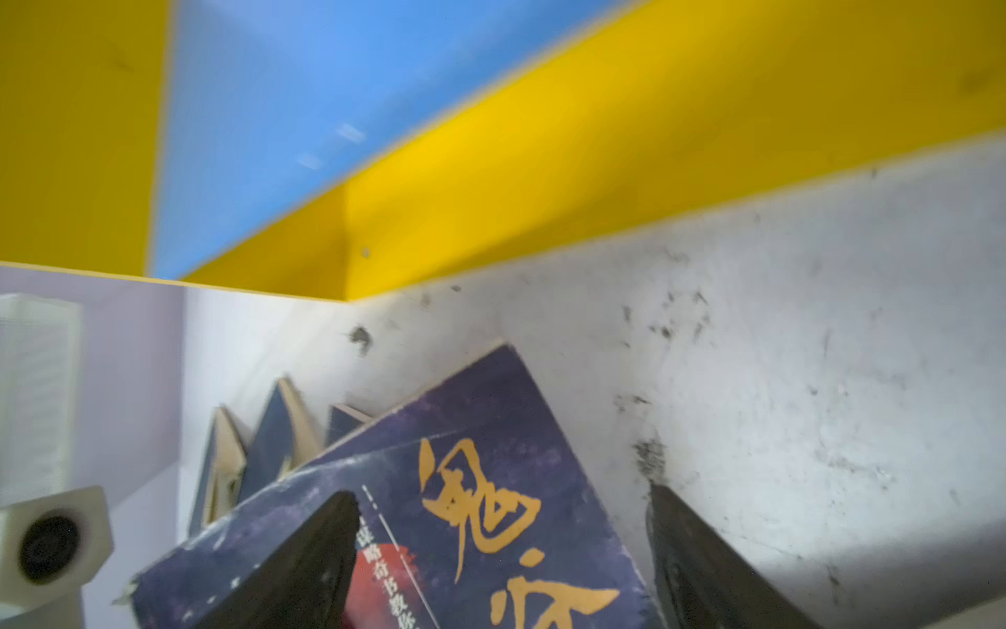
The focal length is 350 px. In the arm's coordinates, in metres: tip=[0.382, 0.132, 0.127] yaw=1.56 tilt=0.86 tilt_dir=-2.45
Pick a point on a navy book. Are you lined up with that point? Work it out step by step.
Navy book: at (490, 544)
Spot straight below the gripper: (542, 479)
Gap right in the picture ≈ -0.016 m
Gap up in the picture ≈ -0.020 m
Picture right, in the arm's axes = (cos(yaw), sin(yaw)) = (cos(1.56), sin(1.56)) = (0.011, 1.000)
Picture up, in the arm's axes = (-sin(yaw), cos(yaw)) = (-1.000, 0.011)
Move = gap right × picture right + gap up × picture up = -0.016 × (0.011, 1.000) + (-0.020) × (-1.000, 0.011) = (0.020, -0.016) m
New position = tip + move = (0.382, 0.132) + (0.020, -0.016) = (0.402, 0.116) m
Distance to move = √(0.020² + (-0.016)²) = 0.026 m
Lined up (within 0.02 m)? 0.026 ≥ 0.02, so no
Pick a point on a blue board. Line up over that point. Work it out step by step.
Blue board: at (305, 84)
Spot straight below the gripper: (542, 479)
Gap right in the picture ≈ -0.049 m
Gap up in the picture ≈ 0.118 m
Picture right, in the arm's axes = (cos(yaw), sin(yaw)) = (cos(1.56), sin(1.56)) = (0.011, 1.000)
Picture up, in the arm's axes = (-sin(yaw), cos(yaw)) = (-1.000, 0.011)
Move = gap right × picture right + gap up × picture up = -0.049 × (0.011, 1.000) + 0.118 × (-1.000, 0.011) = (-0.119, -0.048) m
New position = tip + move = (0.382, 0.132) + (-0.119, -0.048) = (0.263, 0.084) m
Distance to move = √((-0.119)² + (-0.048)²) = 0.128 m
Lined up to begin with (within 0.02 m)? 0.128 ≥ 0.02, so no
